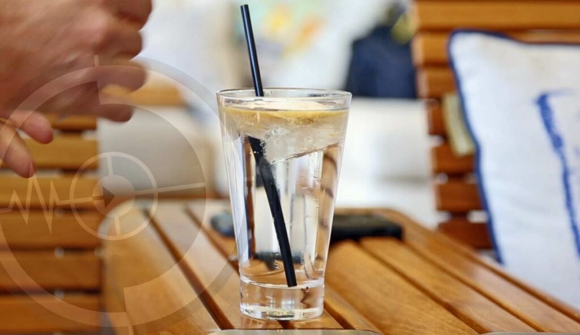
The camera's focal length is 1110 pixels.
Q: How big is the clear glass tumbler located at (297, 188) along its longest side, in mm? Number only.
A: 145
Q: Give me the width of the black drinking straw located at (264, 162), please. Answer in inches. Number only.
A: 0.2
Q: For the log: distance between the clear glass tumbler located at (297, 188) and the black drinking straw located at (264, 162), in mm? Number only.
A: 27
